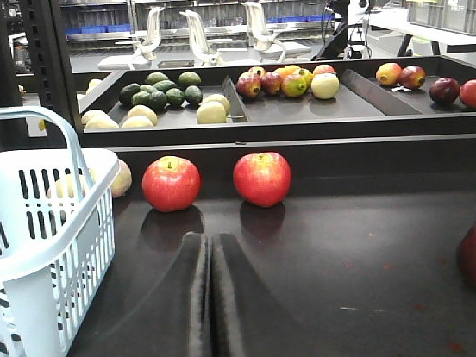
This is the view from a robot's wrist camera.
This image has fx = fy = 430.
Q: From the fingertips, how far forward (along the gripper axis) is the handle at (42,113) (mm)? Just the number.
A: 302
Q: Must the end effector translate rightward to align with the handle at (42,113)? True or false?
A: False
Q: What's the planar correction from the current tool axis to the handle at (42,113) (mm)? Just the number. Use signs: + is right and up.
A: -156, -36
